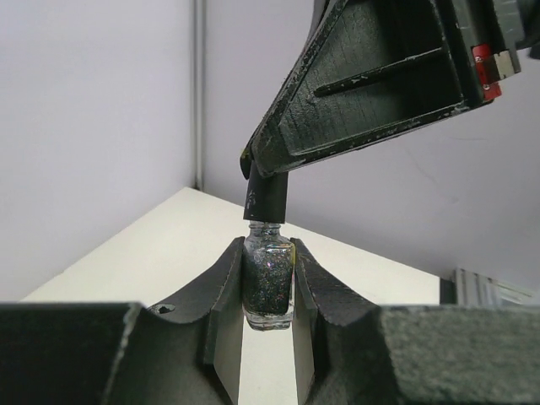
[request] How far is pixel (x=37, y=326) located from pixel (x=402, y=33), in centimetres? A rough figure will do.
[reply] 14
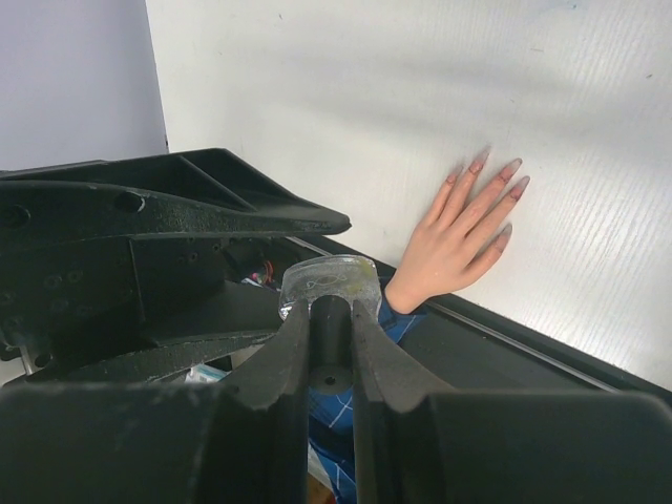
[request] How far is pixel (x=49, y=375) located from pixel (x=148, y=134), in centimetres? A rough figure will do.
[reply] 75
